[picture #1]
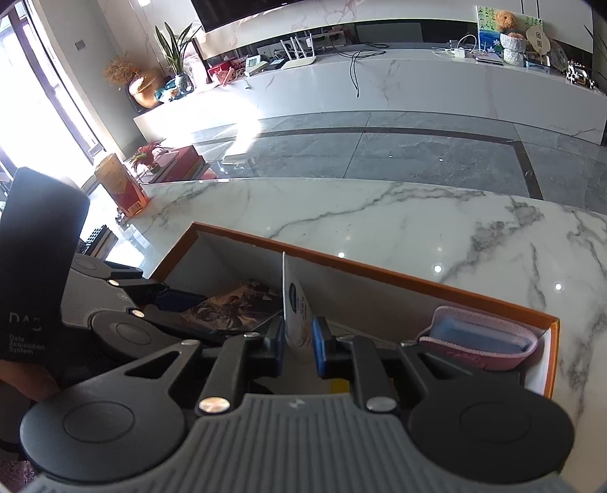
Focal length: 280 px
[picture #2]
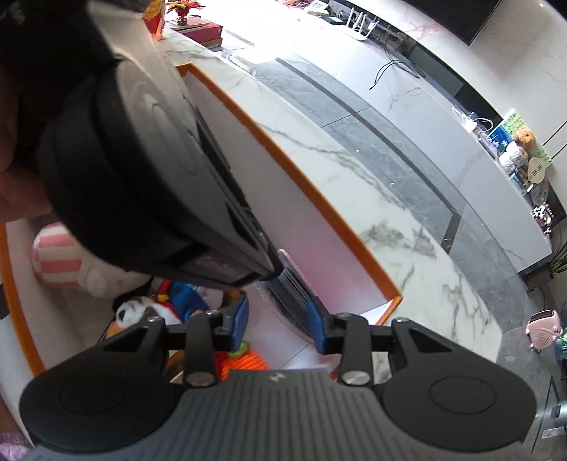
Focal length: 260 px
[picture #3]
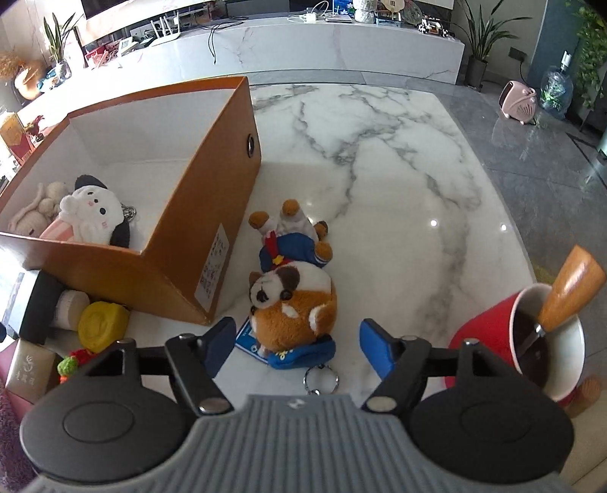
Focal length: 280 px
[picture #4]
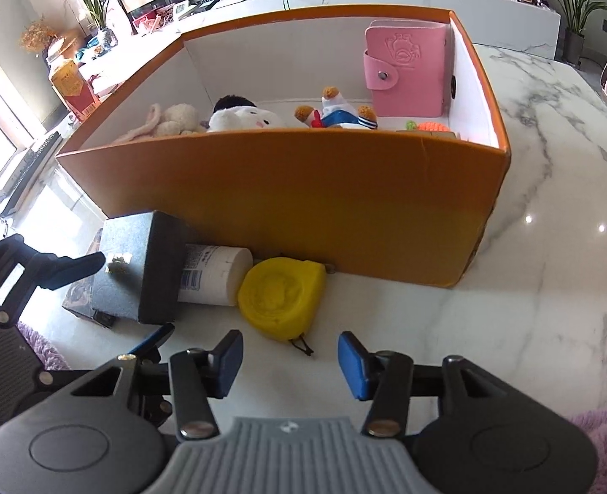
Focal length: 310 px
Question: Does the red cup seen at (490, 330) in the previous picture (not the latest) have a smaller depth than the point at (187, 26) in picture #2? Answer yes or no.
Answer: Yes

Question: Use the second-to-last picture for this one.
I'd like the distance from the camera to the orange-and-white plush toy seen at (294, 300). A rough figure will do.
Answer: 7 in

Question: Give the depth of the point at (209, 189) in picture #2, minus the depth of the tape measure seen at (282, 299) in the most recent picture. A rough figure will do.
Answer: -5 in

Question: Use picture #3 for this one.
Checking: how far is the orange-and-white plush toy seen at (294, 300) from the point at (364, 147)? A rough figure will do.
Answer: 10 in

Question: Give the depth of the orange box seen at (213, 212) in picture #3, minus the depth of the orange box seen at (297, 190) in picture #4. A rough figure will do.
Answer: 2 in

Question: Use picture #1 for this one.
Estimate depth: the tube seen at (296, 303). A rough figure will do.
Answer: 5 in

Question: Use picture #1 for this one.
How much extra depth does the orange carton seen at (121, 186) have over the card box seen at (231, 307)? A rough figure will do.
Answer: 10 in

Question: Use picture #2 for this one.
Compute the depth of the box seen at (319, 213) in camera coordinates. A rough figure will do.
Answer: 7 in

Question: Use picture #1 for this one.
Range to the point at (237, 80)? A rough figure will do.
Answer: 59 in

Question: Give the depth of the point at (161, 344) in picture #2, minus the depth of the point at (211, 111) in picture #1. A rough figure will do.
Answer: -65 in

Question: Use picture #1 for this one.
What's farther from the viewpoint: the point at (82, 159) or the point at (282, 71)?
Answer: The point at (82, 159)

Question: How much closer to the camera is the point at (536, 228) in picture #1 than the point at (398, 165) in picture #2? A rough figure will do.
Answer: 35 in

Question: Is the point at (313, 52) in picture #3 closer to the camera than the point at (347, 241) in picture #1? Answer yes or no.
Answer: No

